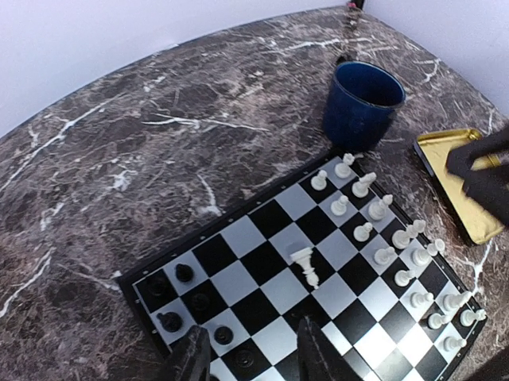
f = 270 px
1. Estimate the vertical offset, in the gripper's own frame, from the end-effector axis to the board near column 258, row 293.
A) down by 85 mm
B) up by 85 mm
A)
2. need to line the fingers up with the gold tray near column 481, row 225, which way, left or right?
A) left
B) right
B)
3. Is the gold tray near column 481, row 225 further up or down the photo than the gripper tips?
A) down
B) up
B)
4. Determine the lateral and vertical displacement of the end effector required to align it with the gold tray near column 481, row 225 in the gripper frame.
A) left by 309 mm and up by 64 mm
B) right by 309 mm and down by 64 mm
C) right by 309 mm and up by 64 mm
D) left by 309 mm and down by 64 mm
B)
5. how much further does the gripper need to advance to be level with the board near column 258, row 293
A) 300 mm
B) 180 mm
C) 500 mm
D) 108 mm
D)
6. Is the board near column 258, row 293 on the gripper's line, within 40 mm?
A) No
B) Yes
A)
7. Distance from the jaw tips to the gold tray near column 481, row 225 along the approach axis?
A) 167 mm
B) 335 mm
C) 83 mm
A)
